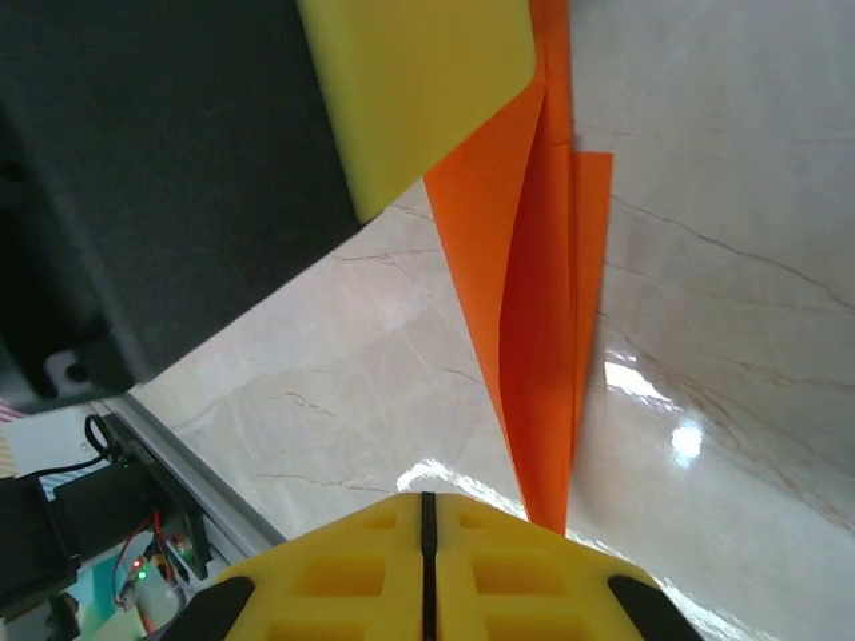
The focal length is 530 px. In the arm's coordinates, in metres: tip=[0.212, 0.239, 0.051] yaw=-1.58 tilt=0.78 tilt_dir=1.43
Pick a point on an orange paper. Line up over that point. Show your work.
Orange paper: at (517, 200)
Where the gripper would land: (560, 425)
Error right in the picture ≈ -0.014 m
Error up in the picture ≈ 0.050 m
Picture right, in the arm's axes = (cos(yaw), sin(yaw)) = (cos(-1.58), sin(-1.58)) = (-0.009, -1.000)
Picture up, in the arm's axes = (-sin(yaw), cos(yaw)) = (1.000, -0.009)
Move = error right * picture right + error up * picture up = -0.014 * (-0.009, -1.000) + 0.050 * (1.000, -0.009) = (0.050, 0.014) m
Goal = tip + move = (0.212, 0.239) + (0.050, 0.014) = (0.262, 0.253) m
Length of the move = sqrt(0.050^2 + 0.014^2) = 0.052 m
Lined up before the move (within 0.02 m)? 0.052 >= 0.02, so no
